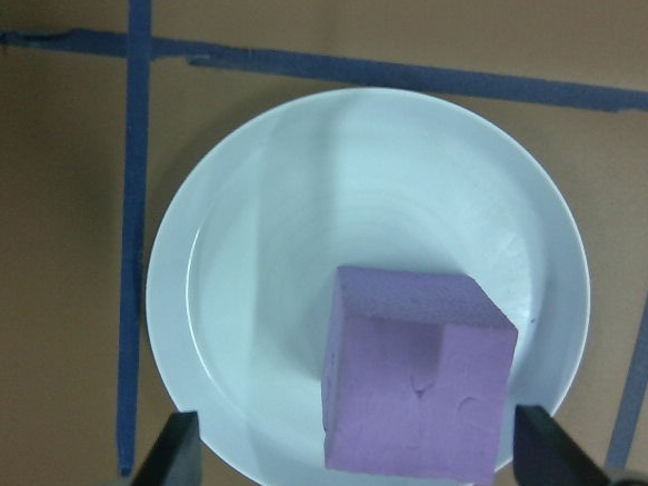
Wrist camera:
From the camera's viewpoint, the farther of the pale plate at (246, 303) and the purple block at (417, 386) is the pale plate.
The distance between the lens and the spot at pixel (30, 224) is 9.2 inches.
The spot at pixel (298, 266) has a depth from the camera of 9.1 inches.
